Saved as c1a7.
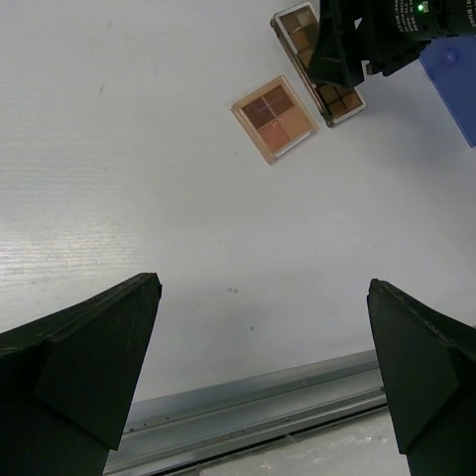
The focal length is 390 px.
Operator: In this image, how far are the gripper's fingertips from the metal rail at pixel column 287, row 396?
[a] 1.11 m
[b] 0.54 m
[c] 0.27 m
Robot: [c] 0.27 m
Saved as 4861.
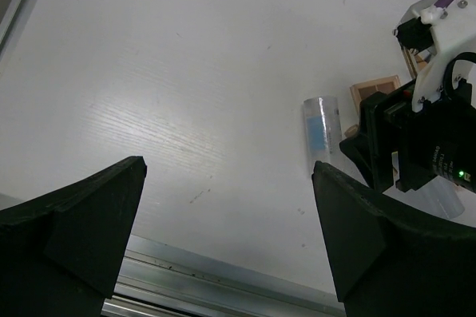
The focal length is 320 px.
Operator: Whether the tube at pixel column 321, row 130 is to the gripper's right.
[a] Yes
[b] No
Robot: [a] Yes
